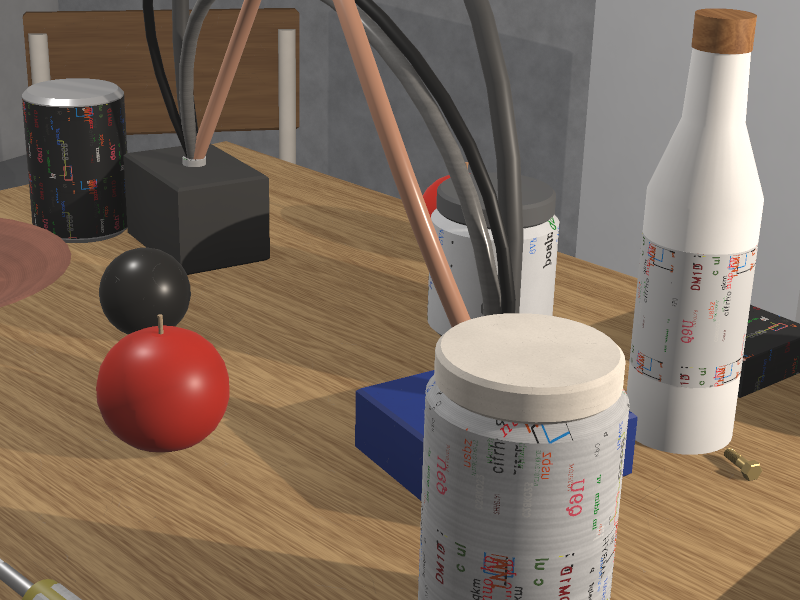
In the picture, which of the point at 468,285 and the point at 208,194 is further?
the point at 208,194

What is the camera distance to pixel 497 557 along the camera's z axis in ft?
1.647

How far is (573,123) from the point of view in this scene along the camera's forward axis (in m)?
3.430

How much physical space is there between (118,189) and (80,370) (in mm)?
240

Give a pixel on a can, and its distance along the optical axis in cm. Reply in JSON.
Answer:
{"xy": [76, 158], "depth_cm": 97.4}

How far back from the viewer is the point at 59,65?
204.9cm

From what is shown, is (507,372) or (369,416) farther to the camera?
(369,416)

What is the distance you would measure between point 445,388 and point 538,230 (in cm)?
33.3

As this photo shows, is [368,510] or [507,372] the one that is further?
[368,510]

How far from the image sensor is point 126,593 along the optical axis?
590mm

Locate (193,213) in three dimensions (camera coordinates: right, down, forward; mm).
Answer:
(-144, -60, 932)

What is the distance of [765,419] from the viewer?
30.01 inches

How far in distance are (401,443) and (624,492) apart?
0.117 metres

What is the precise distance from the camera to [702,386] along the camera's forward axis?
2.316 feet

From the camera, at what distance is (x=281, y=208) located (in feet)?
3.577

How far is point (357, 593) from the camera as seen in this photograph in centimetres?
59.5

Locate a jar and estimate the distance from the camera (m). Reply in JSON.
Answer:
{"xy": [522, 461], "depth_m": 0.485}

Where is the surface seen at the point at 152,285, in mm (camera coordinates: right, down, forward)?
(-151, -9, 814)

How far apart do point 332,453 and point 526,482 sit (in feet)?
0.786
